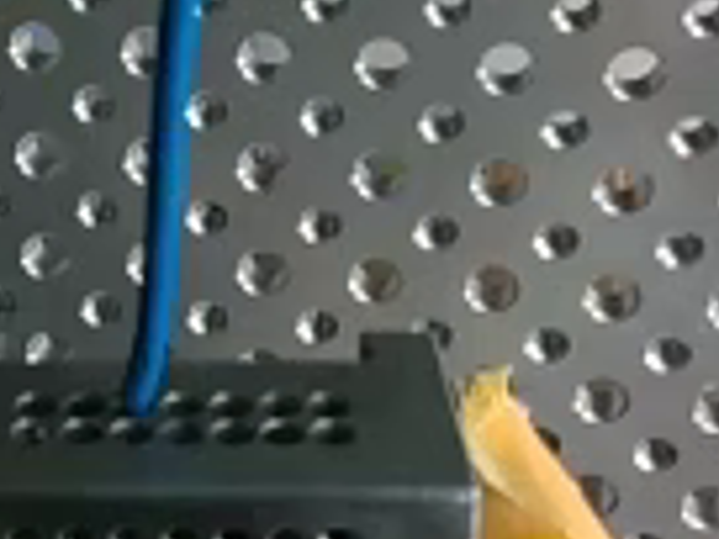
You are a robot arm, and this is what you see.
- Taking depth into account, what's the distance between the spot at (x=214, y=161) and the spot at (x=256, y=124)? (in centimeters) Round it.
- ~1 cm.
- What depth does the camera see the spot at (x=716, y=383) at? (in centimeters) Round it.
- ~29 cm.
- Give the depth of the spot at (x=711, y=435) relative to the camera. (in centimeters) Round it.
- ~29 cm.
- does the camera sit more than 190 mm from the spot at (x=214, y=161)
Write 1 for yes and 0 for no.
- 1
